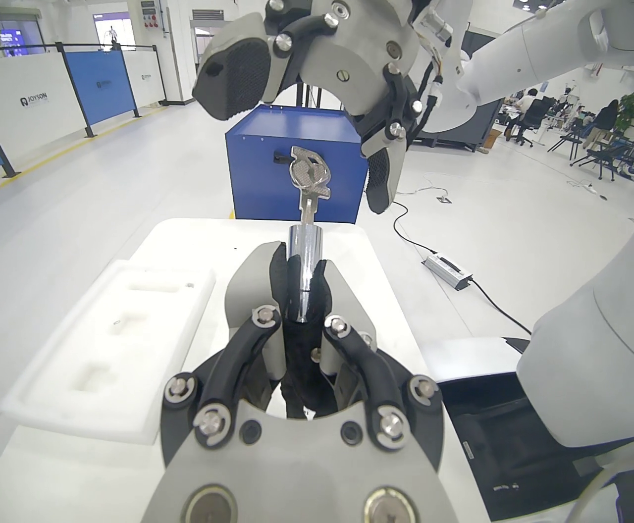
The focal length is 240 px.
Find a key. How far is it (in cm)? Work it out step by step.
Location: (309, 171)
Opposite edges: (295, 186), (330, 178)
Span in pixels = sqrt((330 - 295)^2 + (186 - 178)^2) = 36 px
Actual span ≈ 2.2 cm
Depth = focal length * actual span / span in pixels = 240 * 2.2 / 36 = 14.7 cm
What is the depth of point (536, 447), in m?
0.529
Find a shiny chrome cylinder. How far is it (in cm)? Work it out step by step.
Location: (304, 236)
Opposite edges: (301, 322), (306, 223)
Span in pixels = sqrt((306 - 301)^2 + (322 - 223)^2) = 99 px
Actual span ≈ 4.9 cm
Depth = focal length * actual span / span in pixels = 240 * 4.9 / 99 = 11.9 cm
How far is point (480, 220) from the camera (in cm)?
217.0
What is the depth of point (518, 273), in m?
1.619
